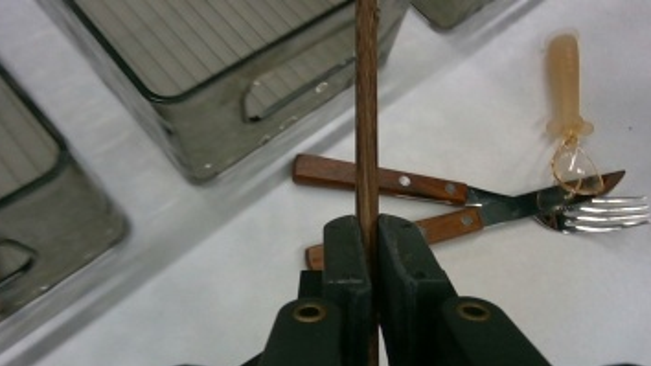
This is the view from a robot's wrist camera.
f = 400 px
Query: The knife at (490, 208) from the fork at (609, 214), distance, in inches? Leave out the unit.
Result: 3.2
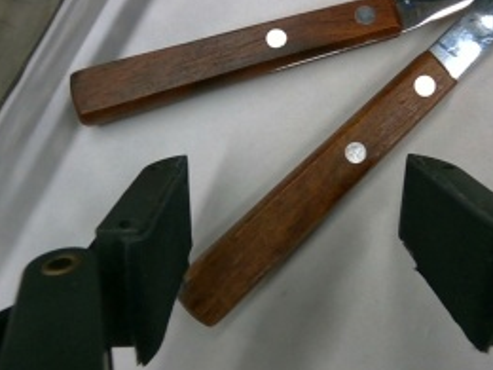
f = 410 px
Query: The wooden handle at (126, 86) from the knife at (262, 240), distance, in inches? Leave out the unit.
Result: 2.3
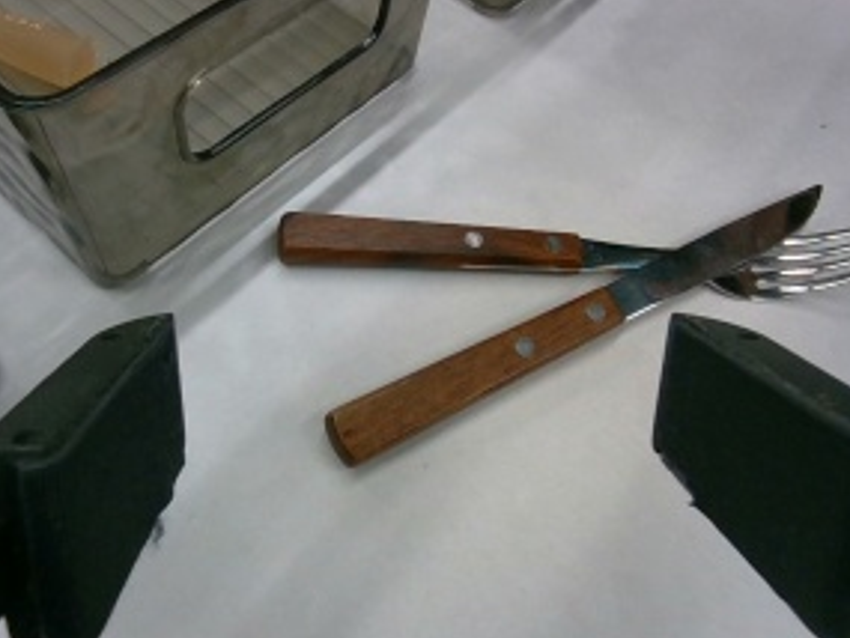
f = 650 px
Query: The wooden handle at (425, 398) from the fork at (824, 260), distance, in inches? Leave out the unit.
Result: 6.4
